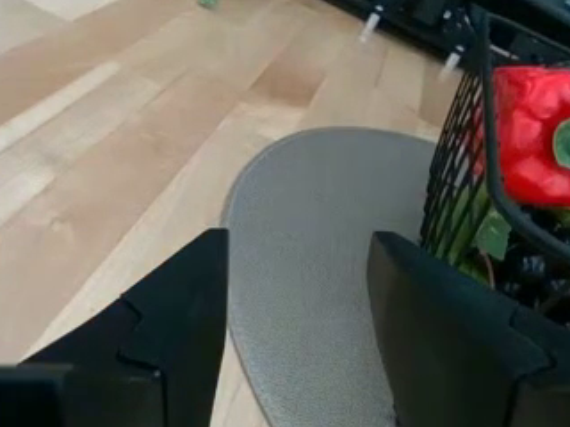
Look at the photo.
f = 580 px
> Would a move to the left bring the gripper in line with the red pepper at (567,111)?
No
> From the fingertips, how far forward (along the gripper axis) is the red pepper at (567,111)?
Approximately 170 millimeters
